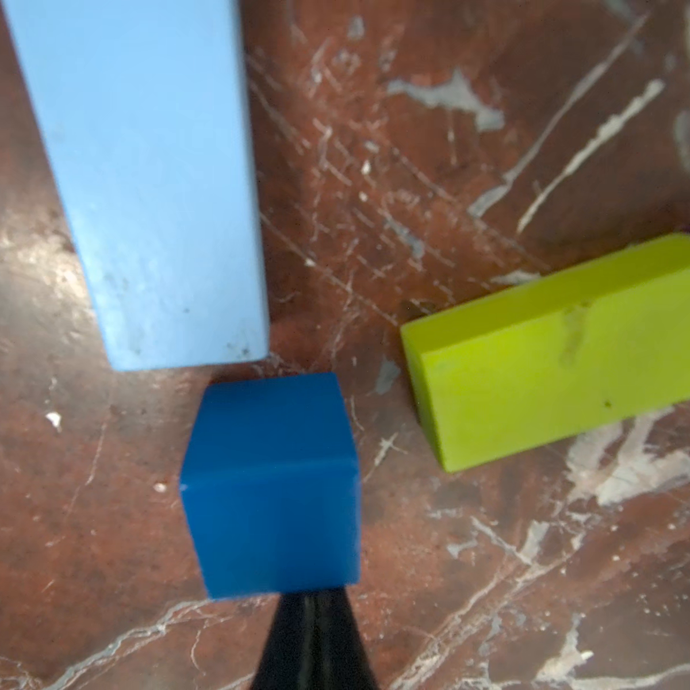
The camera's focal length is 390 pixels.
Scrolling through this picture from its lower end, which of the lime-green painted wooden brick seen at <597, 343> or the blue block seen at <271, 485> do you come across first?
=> the blue block
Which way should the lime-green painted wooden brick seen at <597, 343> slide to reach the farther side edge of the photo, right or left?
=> left
